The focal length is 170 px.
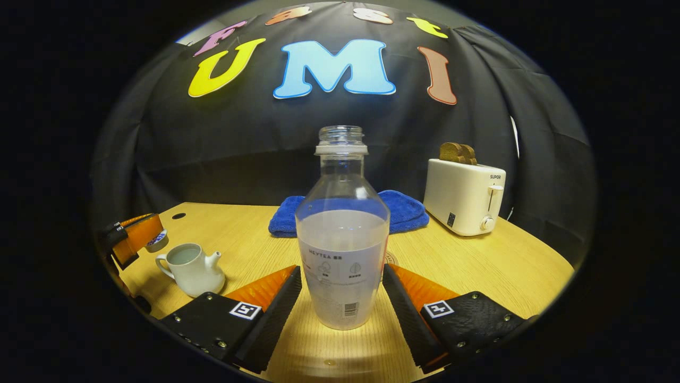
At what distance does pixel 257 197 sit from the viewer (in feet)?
1.562

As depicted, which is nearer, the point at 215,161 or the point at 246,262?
the point at 246,262

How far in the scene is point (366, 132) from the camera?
0.426m

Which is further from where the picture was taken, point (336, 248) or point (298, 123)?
point (298, 123)

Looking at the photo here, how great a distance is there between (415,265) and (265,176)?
44.3 cm

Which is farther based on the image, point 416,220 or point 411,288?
point 416,220

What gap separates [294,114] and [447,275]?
52.1 centimetres

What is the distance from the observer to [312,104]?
392 mm

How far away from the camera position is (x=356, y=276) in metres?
0.090

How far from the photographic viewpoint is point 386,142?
439 millimetres

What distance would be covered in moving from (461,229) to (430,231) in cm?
7.3

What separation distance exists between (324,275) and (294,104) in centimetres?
46.5

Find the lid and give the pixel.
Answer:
[156,240]

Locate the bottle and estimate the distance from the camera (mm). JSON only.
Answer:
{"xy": [342, 234], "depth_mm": 84}

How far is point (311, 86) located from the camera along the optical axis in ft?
1.230

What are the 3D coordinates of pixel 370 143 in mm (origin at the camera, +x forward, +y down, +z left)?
(437, -161, -81)

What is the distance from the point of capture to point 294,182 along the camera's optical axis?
461 millimetres

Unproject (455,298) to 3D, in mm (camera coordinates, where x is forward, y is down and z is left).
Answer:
(63, 68, -67)

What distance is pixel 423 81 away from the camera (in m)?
0.388
